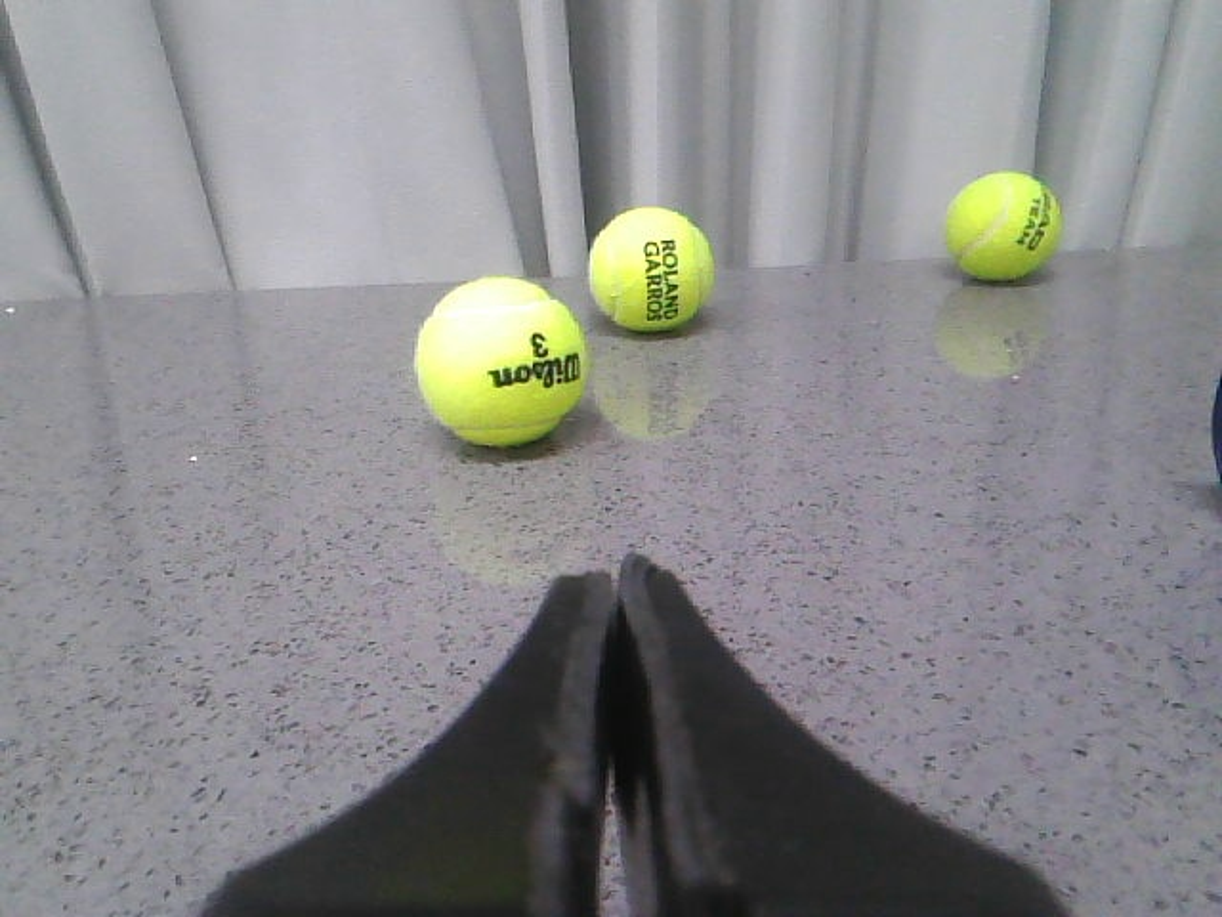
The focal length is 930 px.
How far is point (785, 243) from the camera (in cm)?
64.3
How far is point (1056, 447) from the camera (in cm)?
36.2
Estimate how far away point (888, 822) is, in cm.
6.6
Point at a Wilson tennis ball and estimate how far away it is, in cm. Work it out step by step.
Location: (499, 344)
Opposite edges: (415, 362), (585, 362)
Apparent span = 585 - 415 = 170 px
Real span ~ 6.6 cm
Depth = focal length * real span / apparent span = 930 * 6.6 / 170 = 36.1 cm
